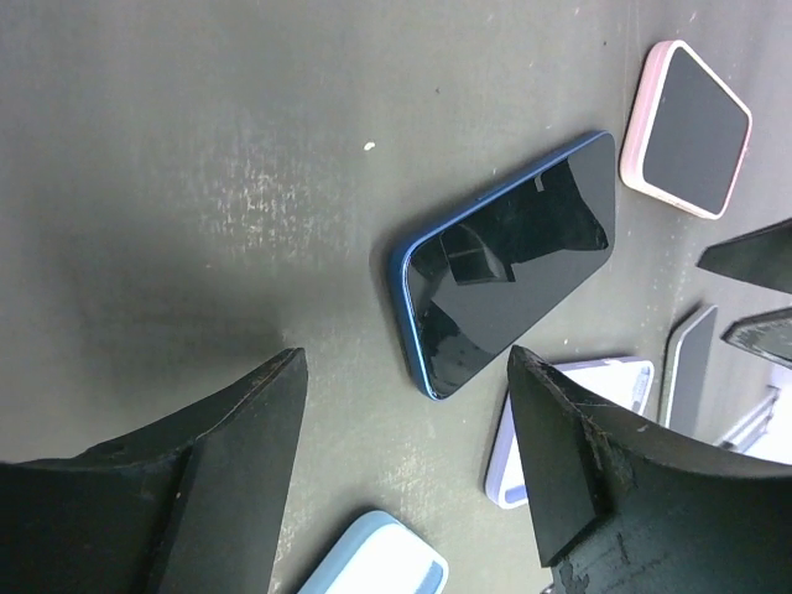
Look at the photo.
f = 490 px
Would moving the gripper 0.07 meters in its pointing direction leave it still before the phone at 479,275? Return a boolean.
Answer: False
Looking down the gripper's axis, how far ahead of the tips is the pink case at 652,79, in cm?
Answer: 16.1 centimeters in the pointing direction.
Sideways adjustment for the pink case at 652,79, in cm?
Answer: 12.5 centimeters right.
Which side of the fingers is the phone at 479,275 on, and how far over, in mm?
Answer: That's 29 millimeters right.
